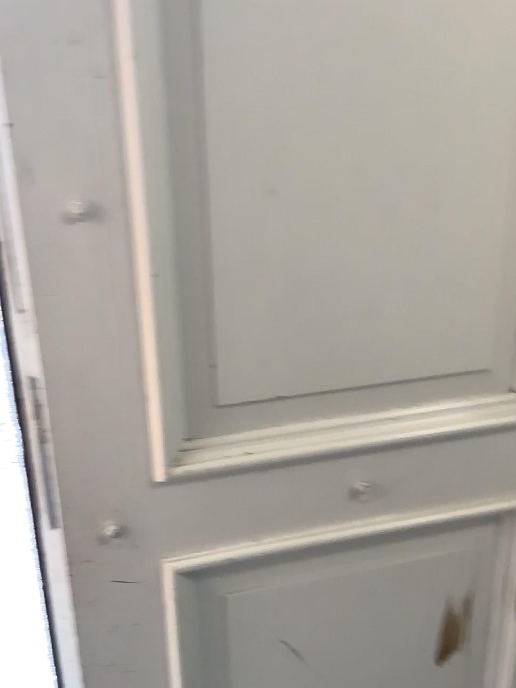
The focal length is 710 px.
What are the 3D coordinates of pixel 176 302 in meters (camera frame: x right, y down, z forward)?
(-0.10, -0.05, 0.86)

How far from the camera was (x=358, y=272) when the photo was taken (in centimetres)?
91

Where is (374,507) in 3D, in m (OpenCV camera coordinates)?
(0.17, 0.23, 1.02)

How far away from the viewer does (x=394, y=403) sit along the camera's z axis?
3.27 ft

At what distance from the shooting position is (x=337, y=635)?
109cm

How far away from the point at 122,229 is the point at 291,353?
268 millimetres

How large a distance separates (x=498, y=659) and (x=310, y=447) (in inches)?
22.2

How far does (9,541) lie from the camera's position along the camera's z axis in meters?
2.82

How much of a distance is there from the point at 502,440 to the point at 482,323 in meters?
0.19

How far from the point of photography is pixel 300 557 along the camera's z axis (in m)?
1.03

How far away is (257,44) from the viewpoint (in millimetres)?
790

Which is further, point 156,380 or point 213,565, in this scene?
point 213,565

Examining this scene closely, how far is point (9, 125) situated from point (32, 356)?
260 mm

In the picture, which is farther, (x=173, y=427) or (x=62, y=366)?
(x=173, y=427)

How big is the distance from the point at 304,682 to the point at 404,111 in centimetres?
84

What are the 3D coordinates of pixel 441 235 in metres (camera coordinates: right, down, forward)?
(0.24, -0.14, 0.93)

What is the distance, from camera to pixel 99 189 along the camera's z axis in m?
0.78

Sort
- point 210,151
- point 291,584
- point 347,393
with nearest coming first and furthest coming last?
point 210,151, point 347,393, point 291,584

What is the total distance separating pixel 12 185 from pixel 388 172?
442 mm

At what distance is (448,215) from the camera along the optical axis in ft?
3.02

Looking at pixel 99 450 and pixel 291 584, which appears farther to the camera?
pixel 291 584

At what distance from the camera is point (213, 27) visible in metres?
0.77

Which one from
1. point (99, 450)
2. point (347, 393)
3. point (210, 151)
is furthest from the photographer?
point (347, 393)
